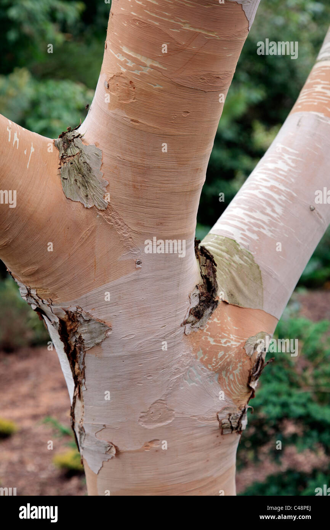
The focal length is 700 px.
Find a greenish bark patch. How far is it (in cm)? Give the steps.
Pixel: (81, 170)
Edges: (66, 132), (100, 209)
Size in pixels = √((100 - 66)² + (209 - 132)²) = 84 px
True size ≈ 9.4 cm
Distance = focal length · true size / size in pixels = 700 · 9.4 / 84 = 78.3 cm
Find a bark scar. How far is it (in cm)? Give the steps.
Pixel: (203, 291)
Edges: (197, 329), (207, 251)
Size in pixels = √((207 - 197)² + (329 - 251)²) = 79 px
True size ≈ 10.1 cm
Distance = focal length · true size / size in pixels = 700 · 10.1 / 79 = 89.5 cm
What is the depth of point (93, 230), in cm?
78.5
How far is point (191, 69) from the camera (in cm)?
72.9
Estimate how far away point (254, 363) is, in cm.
91.2
